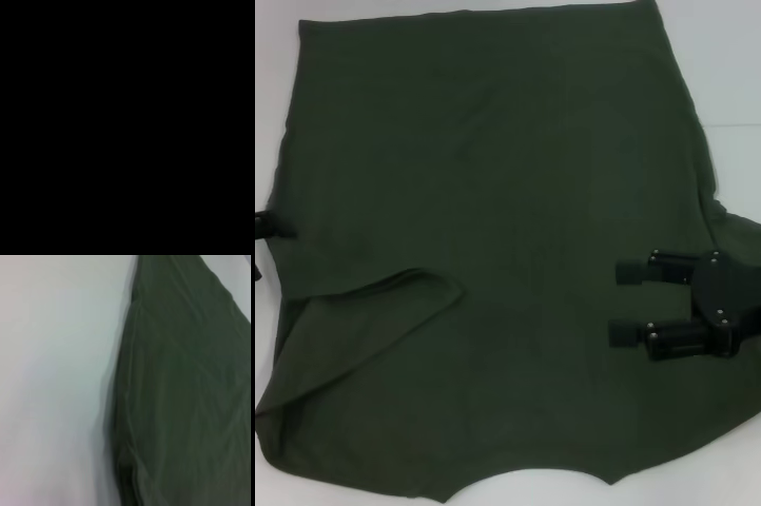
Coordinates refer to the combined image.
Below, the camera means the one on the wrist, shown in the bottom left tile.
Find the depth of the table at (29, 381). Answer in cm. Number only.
20.5
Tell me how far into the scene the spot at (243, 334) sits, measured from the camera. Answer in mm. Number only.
579
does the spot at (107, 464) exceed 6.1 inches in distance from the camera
Yes
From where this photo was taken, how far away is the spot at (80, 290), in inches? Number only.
10.9
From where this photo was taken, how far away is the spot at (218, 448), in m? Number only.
0.364
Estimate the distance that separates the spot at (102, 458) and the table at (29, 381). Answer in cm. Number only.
7.5
